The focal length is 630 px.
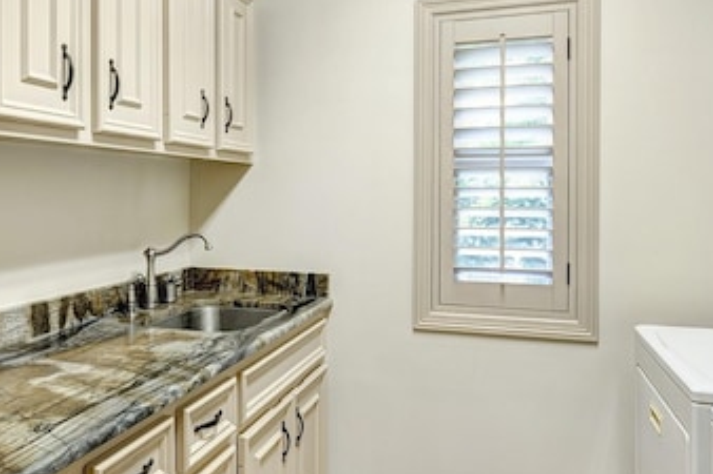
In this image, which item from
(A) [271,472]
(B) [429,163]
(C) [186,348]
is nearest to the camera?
(C) [186,348]

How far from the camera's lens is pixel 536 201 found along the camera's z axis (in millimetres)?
2480

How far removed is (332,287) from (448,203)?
604 millimetres

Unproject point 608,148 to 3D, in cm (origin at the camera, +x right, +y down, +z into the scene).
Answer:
(92, -33, 241)

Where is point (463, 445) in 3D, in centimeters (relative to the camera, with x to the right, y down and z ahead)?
(41, 82, 262)

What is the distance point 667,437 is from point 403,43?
5.44 ft

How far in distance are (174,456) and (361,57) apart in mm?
1751

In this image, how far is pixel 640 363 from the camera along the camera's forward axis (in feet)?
7.43

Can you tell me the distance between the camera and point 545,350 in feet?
8.26

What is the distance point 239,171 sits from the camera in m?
2.76

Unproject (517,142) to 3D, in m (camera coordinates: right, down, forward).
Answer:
(0.61, -0.37, 2.48)

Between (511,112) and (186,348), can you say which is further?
(511,112)

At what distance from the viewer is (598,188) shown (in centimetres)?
242

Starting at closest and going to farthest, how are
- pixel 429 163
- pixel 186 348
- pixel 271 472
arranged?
1. pixel 186 348
2. pixel 271 472
3. pixel 429 163

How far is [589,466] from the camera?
252cm

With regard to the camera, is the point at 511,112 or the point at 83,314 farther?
the point at 511,112

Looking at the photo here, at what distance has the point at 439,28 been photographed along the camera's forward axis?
8.27ft

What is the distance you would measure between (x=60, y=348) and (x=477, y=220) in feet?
5.18

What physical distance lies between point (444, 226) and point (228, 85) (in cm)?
102

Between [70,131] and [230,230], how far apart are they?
4.17ft

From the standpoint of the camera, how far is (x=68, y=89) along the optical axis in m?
1.53

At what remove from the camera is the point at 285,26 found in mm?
2683

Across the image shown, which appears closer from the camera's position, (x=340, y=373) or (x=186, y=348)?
(x=186, y=348)
